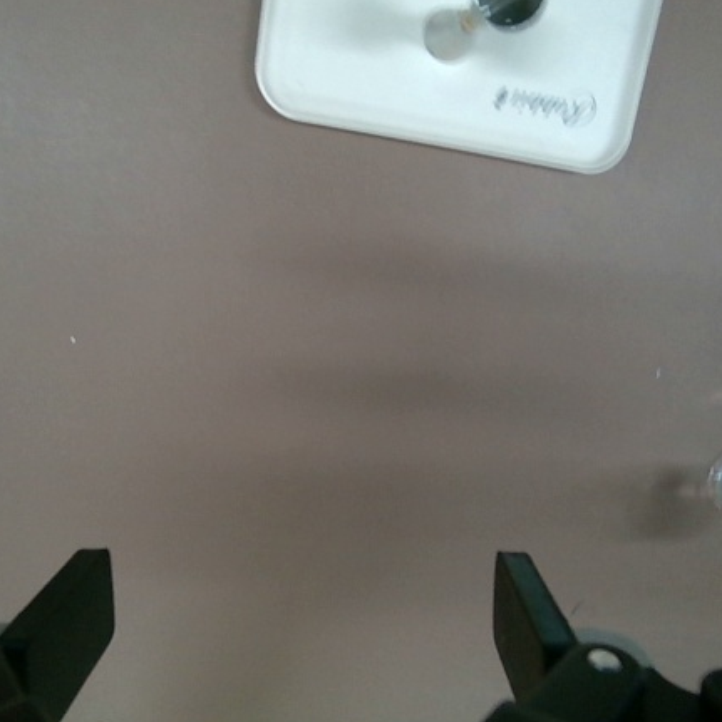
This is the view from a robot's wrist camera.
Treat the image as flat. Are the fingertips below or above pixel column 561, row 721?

The fingertips appear above pixel column 561, row 721 in the image.

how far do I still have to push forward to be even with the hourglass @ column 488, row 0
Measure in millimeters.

247 mm ahead.

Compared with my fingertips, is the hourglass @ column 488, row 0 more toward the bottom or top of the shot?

The hourglass @ column 488, row 0 is closer to the top edge than the fingertips.

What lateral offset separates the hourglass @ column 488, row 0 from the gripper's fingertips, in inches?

3.8 in right.

